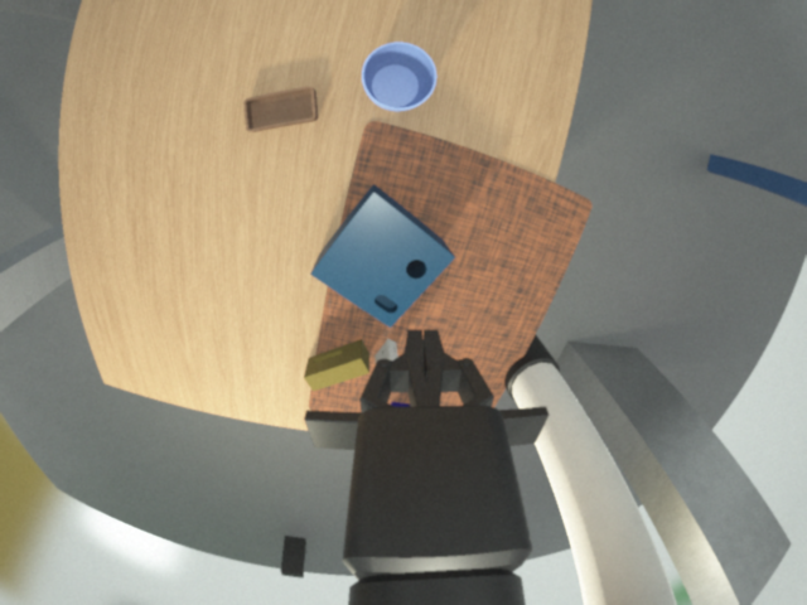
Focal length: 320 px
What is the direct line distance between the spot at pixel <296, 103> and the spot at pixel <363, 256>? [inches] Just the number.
7

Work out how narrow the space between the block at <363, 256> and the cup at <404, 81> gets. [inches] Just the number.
3

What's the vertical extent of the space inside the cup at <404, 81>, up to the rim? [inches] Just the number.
2

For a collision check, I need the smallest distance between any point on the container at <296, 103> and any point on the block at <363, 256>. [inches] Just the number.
4

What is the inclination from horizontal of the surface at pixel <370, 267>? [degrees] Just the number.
0

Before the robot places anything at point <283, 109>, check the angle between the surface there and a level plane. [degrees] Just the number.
0

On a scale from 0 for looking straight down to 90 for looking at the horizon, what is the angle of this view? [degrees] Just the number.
28

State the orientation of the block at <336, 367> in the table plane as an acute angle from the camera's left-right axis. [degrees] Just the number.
20

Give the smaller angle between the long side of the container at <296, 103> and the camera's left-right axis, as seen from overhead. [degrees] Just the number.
3

